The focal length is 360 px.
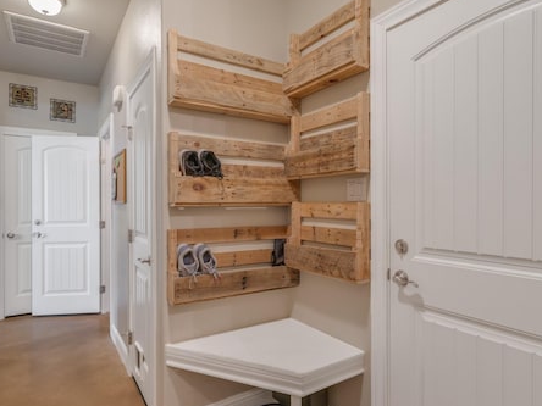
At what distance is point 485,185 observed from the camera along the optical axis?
50.5 inches

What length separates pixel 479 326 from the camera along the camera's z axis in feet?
4.22

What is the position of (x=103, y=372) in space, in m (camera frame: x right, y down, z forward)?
(-1.22, 1.24, 2.55)

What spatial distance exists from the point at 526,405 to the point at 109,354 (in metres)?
2.81

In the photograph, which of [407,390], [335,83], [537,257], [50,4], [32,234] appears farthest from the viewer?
[32,234]

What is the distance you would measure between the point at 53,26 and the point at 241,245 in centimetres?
243

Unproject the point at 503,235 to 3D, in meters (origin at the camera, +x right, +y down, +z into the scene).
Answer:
(0.77, 0.11, 1.23)

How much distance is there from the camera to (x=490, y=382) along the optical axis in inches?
48.7

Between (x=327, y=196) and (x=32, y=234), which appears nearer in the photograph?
(x=327, y=196)

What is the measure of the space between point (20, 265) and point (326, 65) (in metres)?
3.90

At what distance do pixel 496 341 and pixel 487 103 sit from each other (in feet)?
2.68

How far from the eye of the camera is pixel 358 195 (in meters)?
1.74

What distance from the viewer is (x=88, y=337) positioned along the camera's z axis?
3.23 m

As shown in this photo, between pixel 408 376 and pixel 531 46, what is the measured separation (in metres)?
1.27

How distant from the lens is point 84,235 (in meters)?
3.94

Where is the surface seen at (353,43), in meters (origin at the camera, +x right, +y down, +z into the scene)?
(0.36, -0.71, 1.68)

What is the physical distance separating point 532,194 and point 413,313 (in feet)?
2.08

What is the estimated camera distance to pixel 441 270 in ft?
4.60

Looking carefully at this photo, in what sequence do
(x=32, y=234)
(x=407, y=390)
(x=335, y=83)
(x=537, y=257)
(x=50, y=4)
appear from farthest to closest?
1. (x=32, y=234)
2. (x=50, y=4)
3. (x=335, y=83)
4. (x=407, y=390)
5. (x=537, y=257)

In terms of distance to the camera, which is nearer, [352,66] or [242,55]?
[352,66]

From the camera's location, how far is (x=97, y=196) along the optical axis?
13.1ft

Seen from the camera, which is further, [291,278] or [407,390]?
[291,278]

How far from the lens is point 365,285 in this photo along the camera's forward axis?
5.57 ft
